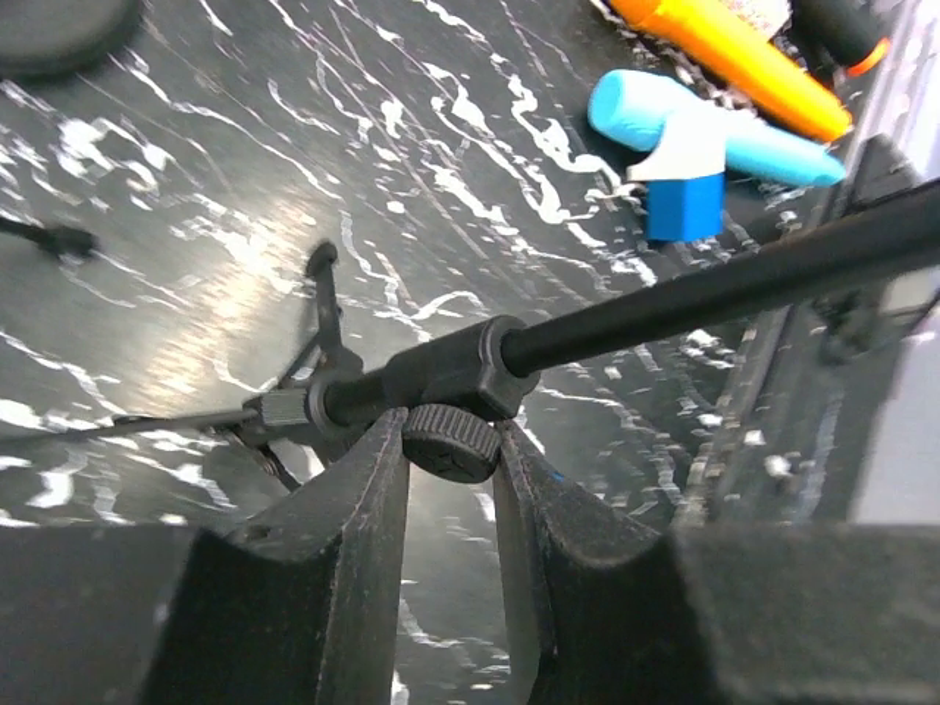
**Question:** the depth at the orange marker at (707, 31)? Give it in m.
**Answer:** About 0.395 meters.

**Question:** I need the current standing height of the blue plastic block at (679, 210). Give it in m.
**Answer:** About 0.042 meters.

